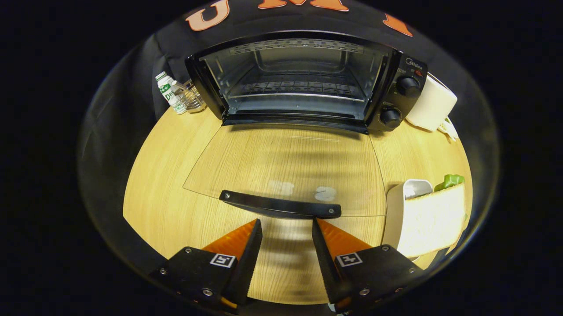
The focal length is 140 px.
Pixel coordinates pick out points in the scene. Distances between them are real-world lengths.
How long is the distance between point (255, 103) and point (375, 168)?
246 mm

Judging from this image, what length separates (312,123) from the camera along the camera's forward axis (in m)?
0.211

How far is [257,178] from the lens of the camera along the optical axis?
0.677ft

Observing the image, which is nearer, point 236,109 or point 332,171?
point 332,171

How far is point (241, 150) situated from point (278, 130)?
75 millimetres

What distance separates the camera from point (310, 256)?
14.9 centimetres

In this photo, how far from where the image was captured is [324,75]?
0.881ft

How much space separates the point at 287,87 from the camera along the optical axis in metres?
0.256

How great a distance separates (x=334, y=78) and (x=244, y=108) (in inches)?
8.53

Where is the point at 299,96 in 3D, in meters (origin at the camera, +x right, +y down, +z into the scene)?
(0.027, -0.145, 0.242)

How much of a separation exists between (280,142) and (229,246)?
0.599 ft

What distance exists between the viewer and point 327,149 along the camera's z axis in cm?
21.3

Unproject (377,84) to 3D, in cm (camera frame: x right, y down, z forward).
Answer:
(12.2, -12.1, 13.4)

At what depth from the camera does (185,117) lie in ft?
1.025

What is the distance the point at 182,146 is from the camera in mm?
265

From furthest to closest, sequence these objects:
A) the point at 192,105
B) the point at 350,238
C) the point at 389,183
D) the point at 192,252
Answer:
the point at 192,105
the point at 389,183
the point at 350,238
the point at 192,252

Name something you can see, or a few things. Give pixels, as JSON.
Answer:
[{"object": "wooden table", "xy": [162, 193]}]

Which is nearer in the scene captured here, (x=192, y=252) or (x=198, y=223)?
(x=192, y=252)
